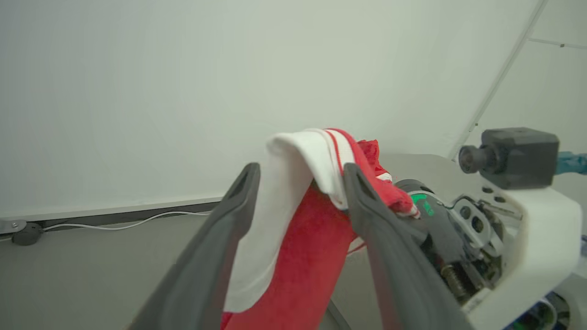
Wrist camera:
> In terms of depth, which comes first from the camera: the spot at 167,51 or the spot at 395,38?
spot at 167,51
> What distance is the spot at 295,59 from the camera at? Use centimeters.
66.8
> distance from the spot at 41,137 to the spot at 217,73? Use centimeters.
43.0
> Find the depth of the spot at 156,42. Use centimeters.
50.3
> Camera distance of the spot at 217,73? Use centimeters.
60.5
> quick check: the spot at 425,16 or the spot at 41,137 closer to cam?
spot at 41,137
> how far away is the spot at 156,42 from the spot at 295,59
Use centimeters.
36.0
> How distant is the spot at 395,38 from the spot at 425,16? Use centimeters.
12.5
